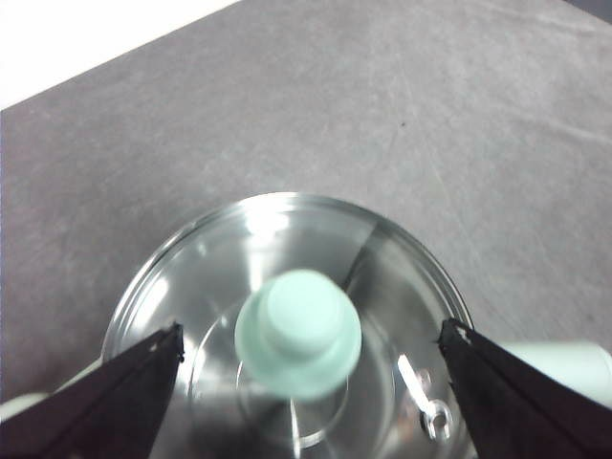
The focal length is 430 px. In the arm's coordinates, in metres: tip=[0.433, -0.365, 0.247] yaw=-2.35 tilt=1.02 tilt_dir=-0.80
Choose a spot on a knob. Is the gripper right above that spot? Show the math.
Knob: at (297, 329)
Where the gripper would land: (313, 385)
Offset right in the picture: about -0.006 m
Offset up in the picture: about 0.013 m
Picture right, in the arm's axes = (cos(yaw), sin(yaw)) = (cos(-2.35), sin(-2.35)) = (-0.703, -0.711)
Picture up, in the arm's axes = (-sin(yaw), cos(yaw)) = (0.711, -0.703)
Move = offset right * picture right + offset up * picture up = -0.006 * (-0.703, -0.711) + 0.013 * (0.711, -0.703) = (0.013, -0.005) m
Goal = tip + move = (0.433, -0.365) + (0.013, -0.005) = (0.446, -0.370) m
Distance to move = sqrt(0.013^2 + (-0.005)^2) = 0.014 m
Lined up (within 0.02 m)? 0.014 < 0.02, so yes
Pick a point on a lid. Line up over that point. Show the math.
Lid: at (210, 277)
Where the gripper would land: (313, 385)
Offset right in the picture: about -0.050 m
Offset up in the picture: about 0.062 m
Picture right, in the arm's axes = (cos(yaw), sin(yaw)) = (cos(-2.35), sin(-2.35)) = (-0.703, -0.711)
Picture up, in the arm's axes = (-sin(yaw), cos(yaw)) = (0.711, -0.703)
Move = offset right * picture right + offset up * picture up = -0.050 * (-0.703, -0.711) + 0.062 * (0.711, -0.703) = (0.079, -0.008) m
Goal = tip + move = (0.433, -0.365) + (0.079, -0.008) = (0.512, -0.373) m
Distance to move = sqrt(0.079^2 + (-0.008)^2) = 0.079 m
Lined up before the move (within 0.02 m)? 0.079 >= 0.02, so no
